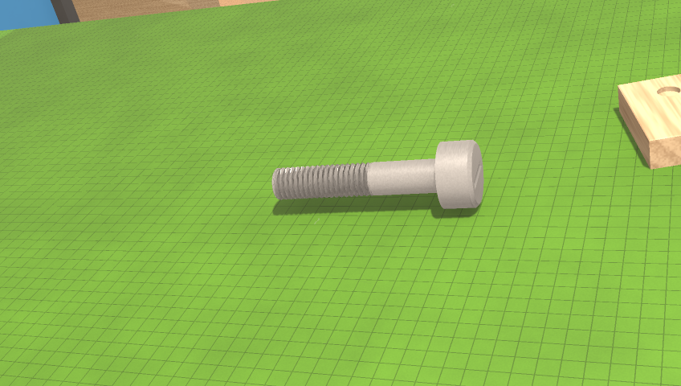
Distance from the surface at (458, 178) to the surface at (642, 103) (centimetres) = 13
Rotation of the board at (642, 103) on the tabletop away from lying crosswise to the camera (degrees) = 87
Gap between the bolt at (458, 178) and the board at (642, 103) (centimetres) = 9
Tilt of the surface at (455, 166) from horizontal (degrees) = 47
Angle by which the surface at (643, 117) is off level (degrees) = 0
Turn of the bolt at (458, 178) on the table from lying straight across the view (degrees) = 16
